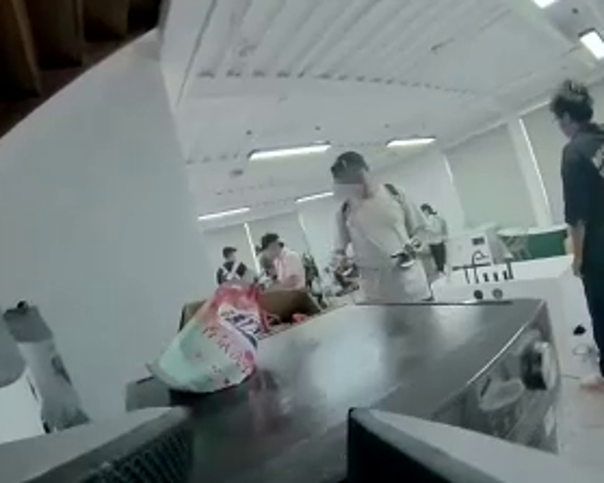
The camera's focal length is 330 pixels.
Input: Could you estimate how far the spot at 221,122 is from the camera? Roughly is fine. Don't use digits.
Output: Three hundred thirty-seven centimetres.
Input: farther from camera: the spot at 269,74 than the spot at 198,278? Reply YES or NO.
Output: YES.
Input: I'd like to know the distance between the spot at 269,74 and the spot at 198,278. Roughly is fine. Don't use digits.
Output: Two hundred nine centimetres.
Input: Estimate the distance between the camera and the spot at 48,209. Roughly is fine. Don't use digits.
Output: One hundred thirty-two centimetres.
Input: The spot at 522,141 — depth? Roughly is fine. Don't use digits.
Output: Five hundred eight centimetres.
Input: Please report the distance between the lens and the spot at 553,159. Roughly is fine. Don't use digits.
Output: Four hundred eighty-two centimetres.
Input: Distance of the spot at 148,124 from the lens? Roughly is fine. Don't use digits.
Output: One hundred sixty-eight centimetres.
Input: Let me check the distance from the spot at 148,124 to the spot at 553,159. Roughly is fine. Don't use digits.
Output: Six hundred three centimetres.
